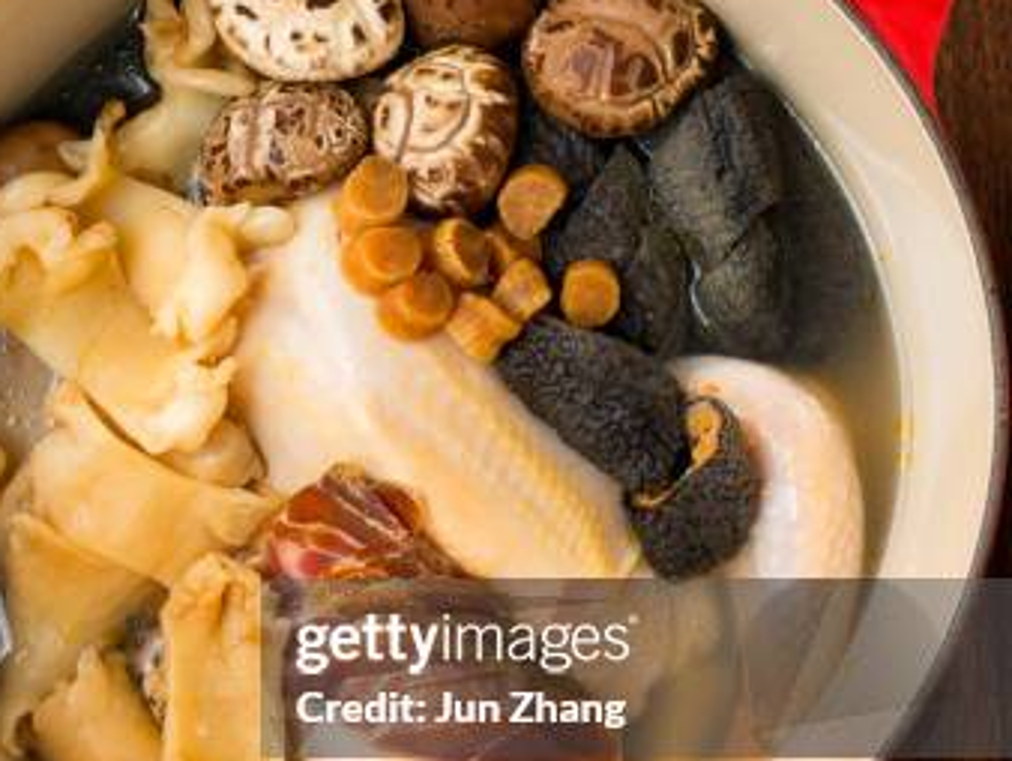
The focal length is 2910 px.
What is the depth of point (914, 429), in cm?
74.5
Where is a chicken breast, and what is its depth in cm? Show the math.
Location: (414, 423)
Endpoints: (253, 301), (618, 576)
Span in the image = √((618 − 253)² + (576 − 301)²) = 457 px
Actual span ≈ 11.4 cm
Distance from the camera = focal length × actual span ÷ span in the image = 2910 × 11.4 ÷ 457 = 72.6 cm
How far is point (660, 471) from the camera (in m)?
0.729
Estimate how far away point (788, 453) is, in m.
0.725
